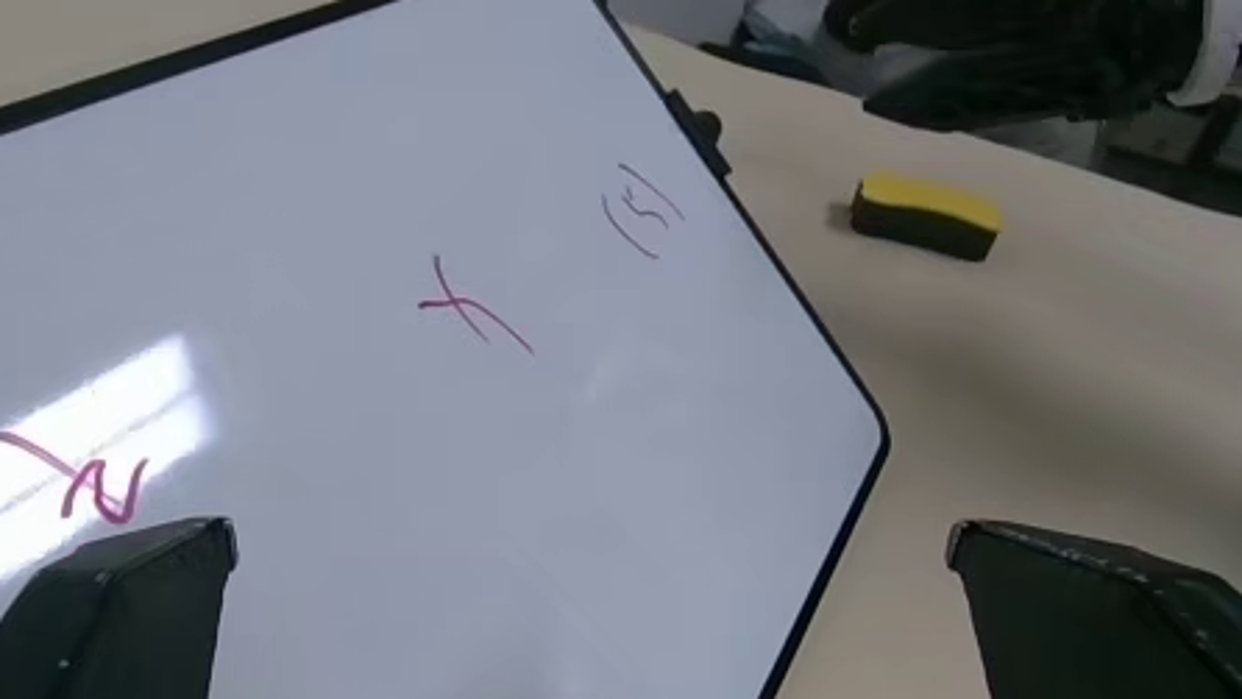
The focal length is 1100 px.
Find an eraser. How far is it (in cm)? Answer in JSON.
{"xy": [923, 215], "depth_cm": 53.7}
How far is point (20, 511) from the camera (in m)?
0.18
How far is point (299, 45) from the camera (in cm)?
26.1
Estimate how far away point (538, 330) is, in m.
0.29
